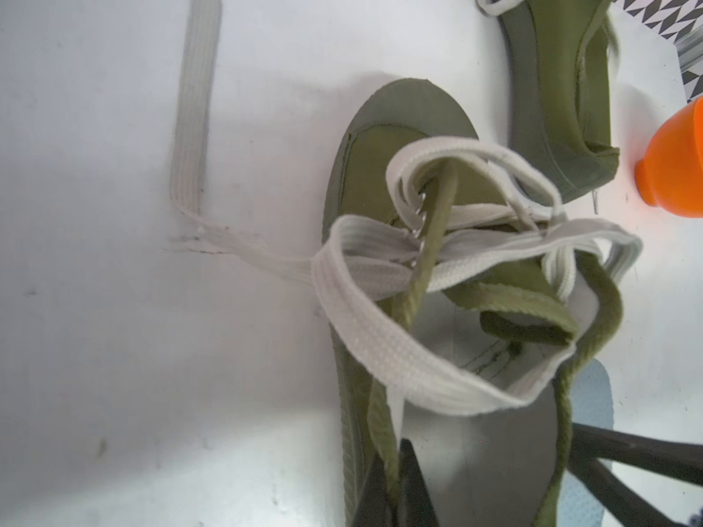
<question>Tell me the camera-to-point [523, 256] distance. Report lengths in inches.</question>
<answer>3.3 inches or so.</answer>
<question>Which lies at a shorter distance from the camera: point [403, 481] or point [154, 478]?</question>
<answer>That would be point [403, 481].</answer>
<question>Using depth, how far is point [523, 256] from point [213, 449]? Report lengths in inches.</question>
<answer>Somewhere around 5.7 inches.</answer>
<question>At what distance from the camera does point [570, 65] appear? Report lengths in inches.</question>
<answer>That's 7.9 inches.</answer>
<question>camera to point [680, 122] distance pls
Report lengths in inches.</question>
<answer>About 11.2 inches from the camera.</answer>
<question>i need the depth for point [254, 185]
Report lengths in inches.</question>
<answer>Estimated at 6.2 inches.</answer>
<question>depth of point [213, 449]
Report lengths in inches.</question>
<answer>Its depth is about 5.1 inches.</answer>
